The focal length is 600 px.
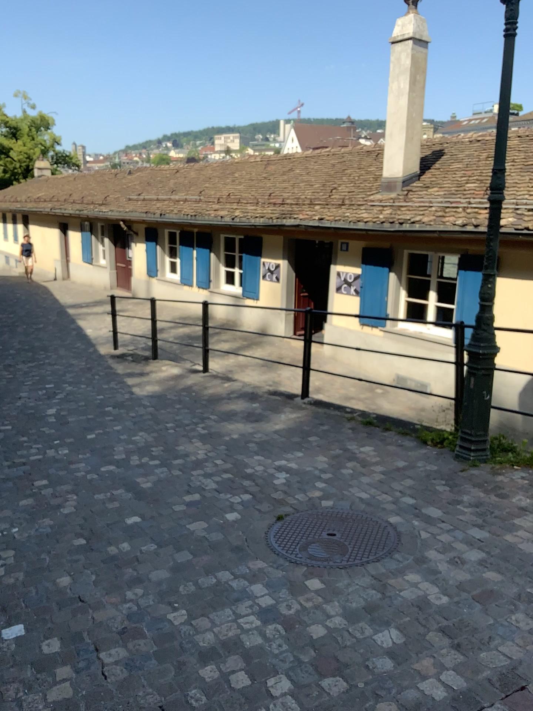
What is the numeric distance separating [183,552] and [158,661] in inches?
33.2

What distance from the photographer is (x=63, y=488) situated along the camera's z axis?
13.6 ft

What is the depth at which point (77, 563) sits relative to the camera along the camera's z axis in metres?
3.10

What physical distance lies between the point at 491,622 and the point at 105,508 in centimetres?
236

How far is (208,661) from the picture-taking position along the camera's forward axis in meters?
2.31

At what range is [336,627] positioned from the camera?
8.09ft

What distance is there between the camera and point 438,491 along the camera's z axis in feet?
12.6

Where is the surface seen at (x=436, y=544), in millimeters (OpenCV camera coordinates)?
(882, 1001, 3127)

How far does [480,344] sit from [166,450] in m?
2.60

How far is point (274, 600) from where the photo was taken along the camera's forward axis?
2.68m

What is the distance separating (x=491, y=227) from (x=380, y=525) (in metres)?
2.14

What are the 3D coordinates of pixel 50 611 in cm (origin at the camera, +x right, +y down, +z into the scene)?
(-98, 116, 268)

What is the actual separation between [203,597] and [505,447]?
2.87 m

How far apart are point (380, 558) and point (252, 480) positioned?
1382 millimetres

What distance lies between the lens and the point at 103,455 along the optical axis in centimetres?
480

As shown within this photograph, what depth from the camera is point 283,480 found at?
165 inches

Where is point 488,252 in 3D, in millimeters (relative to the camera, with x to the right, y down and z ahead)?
(1527, -695, 4121)

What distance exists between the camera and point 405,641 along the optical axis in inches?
92.7
